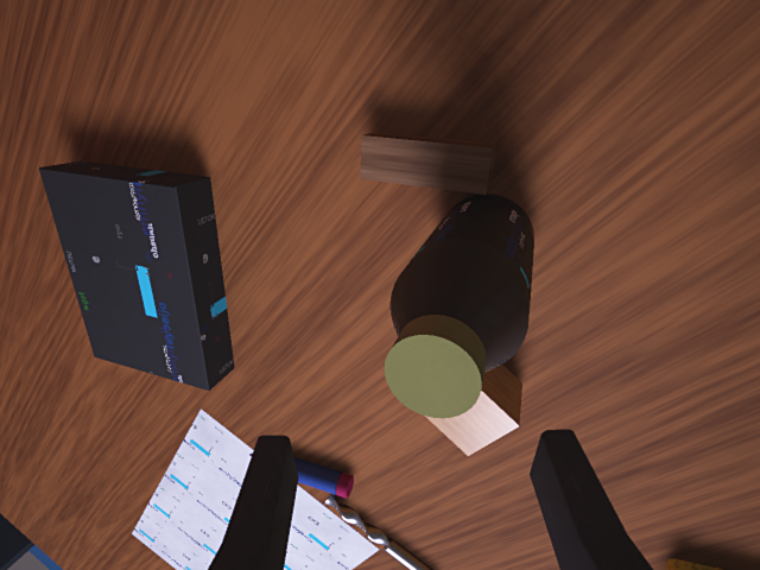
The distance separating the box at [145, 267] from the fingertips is 10.1 inches.
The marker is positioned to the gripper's left.
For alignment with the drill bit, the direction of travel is left.
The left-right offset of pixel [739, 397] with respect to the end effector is 7.4 inches right.
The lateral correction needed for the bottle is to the right.
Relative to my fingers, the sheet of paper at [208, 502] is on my left.
